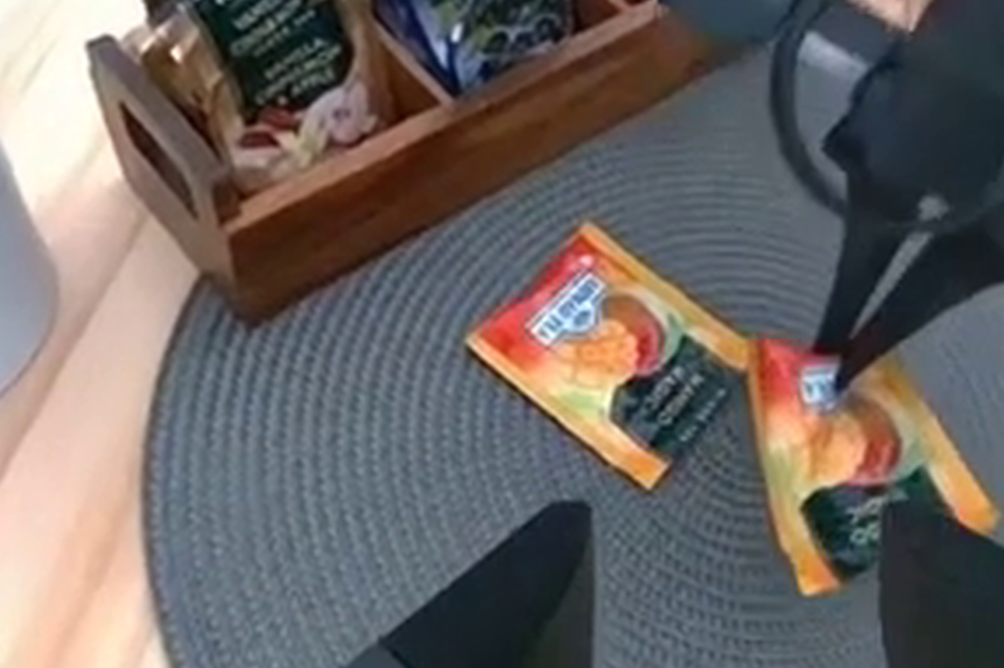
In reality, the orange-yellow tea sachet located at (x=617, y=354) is 7 cm wide.
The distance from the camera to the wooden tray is 33 cm.
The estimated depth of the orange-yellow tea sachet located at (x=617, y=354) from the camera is 37 cm.
